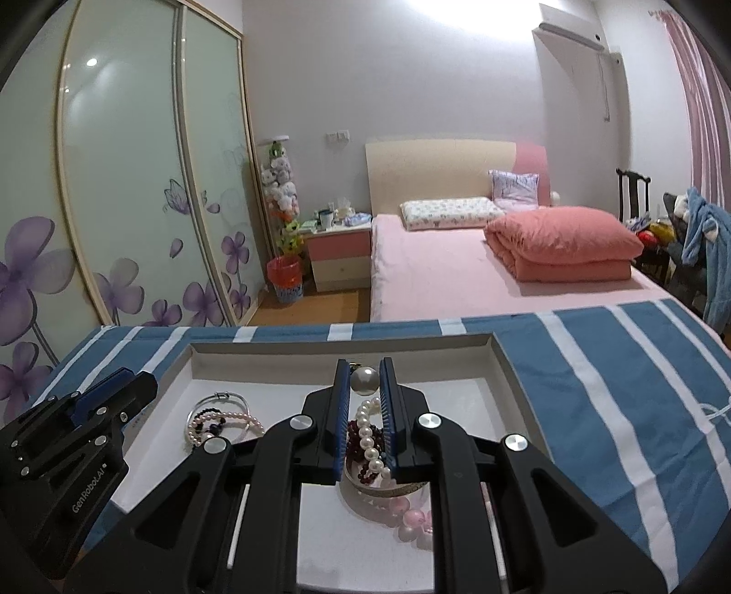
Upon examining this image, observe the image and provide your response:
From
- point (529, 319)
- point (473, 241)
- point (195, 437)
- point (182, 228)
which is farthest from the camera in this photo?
point (473, 241)

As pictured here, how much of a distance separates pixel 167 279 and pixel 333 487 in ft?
4.224

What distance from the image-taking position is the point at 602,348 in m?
0.230

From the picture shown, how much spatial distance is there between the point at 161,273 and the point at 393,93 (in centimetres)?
187.9

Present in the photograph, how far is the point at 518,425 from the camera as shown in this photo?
17.0 cm

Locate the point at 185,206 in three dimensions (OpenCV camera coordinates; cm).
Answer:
(-92.9, -46.6, 118.4)

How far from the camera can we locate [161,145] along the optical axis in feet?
3.055

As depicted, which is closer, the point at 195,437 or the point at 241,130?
the point at 195,437

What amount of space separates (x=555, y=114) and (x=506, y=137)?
0.587 metres

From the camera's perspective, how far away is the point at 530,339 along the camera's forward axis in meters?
0.269

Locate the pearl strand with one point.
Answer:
[368,439]

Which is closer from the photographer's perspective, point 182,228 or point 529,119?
point 182,228

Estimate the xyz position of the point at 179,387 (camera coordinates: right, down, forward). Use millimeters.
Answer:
(-197, 96, 240)

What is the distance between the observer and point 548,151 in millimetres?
1732

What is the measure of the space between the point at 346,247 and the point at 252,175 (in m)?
0.959

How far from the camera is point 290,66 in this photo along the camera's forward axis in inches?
61.13

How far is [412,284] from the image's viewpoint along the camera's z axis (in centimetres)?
108.1

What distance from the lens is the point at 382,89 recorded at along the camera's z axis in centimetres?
164.6
